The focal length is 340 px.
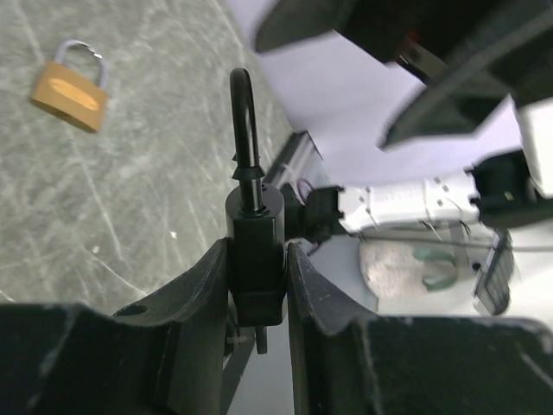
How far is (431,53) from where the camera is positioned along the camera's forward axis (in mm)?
183

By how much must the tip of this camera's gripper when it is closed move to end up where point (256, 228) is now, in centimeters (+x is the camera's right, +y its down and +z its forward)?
(-0.1, -1.0, -2.0)

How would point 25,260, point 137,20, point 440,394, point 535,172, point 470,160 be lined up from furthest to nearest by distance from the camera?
1. point 470,160
2. point 137,20
3. point 535,172
4. point 25,260
5. point 440,394

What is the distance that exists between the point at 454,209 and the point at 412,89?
1.104 feet

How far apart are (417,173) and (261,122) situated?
16.02 inches

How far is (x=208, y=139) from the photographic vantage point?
544 millimetres

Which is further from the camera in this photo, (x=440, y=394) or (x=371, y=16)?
(x=371, y=16)

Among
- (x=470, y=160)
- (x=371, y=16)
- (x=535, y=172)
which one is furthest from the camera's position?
(x=470, y=160)

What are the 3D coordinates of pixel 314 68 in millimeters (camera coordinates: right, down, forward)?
(83, -304, 727)

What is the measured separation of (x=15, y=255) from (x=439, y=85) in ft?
1.18

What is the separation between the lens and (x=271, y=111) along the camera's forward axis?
0.72m

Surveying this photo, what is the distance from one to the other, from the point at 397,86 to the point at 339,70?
0.12m

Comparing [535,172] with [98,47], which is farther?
[98,47]

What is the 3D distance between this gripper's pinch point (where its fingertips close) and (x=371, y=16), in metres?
0.14

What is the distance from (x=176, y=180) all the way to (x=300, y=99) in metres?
0.43

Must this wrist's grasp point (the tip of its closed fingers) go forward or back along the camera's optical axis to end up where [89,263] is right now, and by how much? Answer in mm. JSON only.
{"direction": "forward", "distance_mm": 210}

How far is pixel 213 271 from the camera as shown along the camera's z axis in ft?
0.35

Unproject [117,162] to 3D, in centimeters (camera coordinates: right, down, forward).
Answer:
(-19.0, -5.6, 40.5)

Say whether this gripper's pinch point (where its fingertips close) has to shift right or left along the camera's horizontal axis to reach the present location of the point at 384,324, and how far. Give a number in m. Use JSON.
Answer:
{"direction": "right", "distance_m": 0.017}

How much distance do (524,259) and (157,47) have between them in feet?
3.05

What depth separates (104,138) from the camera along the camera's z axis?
0.40 m

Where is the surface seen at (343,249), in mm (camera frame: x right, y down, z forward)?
(184, 107, 914)

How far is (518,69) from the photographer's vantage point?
14.9cm

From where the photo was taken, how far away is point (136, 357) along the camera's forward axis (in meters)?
0.05

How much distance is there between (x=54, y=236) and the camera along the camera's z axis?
0.33 m

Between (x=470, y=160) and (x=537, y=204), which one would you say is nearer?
(x=537, y=204)

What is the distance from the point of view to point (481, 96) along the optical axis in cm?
15.7
